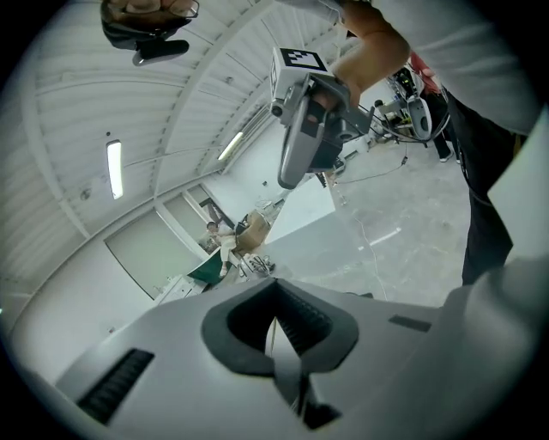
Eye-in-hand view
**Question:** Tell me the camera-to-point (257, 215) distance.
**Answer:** 3.37m

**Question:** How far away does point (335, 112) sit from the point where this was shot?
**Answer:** 0.13m

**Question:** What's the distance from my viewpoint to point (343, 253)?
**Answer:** 1.01m

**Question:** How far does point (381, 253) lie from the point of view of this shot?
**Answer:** 0.89m

